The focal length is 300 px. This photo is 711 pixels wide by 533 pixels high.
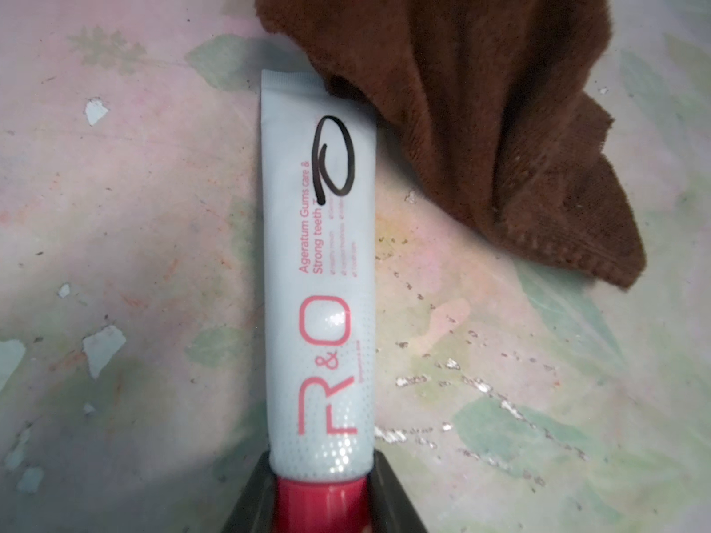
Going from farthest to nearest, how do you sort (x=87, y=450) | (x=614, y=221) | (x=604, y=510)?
(x=614, y=221) → (x=604, y=510) → (x=87, y=450)

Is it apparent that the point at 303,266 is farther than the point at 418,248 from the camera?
No

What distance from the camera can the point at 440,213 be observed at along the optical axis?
0.126 m

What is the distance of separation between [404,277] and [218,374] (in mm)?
74

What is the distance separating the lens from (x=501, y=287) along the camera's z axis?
0.122 metres

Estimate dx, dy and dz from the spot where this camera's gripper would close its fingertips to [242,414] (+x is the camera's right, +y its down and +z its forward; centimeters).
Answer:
(-2.7, -0.9, 0.0)

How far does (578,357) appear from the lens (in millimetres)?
120

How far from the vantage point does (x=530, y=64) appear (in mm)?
103

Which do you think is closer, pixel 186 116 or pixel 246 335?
pixel 246 335

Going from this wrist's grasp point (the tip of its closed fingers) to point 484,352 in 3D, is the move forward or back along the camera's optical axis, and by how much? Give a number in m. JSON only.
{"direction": "forward", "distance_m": 0.021}

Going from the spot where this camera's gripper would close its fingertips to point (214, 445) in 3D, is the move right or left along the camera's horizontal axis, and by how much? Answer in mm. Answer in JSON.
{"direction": "left", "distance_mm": 34}

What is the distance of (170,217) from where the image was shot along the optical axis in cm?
10.8

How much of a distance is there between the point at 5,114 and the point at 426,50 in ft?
0.542

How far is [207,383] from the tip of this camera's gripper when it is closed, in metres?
0.043

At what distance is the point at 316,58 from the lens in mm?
98

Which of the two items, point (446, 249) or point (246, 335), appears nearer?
point (246, 335)

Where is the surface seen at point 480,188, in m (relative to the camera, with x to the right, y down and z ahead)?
(0.044, -0.026, 0.115)

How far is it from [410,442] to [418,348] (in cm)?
2.9

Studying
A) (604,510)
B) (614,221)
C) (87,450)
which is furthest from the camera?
(614,221)

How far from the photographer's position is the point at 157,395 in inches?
3.56

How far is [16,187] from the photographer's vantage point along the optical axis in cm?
10.2

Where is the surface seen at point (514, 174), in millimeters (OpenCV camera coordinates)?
(54, -30, 111)

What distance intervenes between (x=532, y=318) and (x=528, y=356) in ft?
0.045

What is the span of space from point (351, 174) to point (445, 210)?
4.2cm

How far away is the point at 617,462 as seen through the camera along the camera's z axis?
0.112 m

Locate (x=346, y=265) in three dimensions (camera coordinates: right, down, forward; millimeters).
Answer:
(-3, 0, 97)

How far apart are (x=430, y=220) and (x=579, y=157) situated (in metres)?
0.066
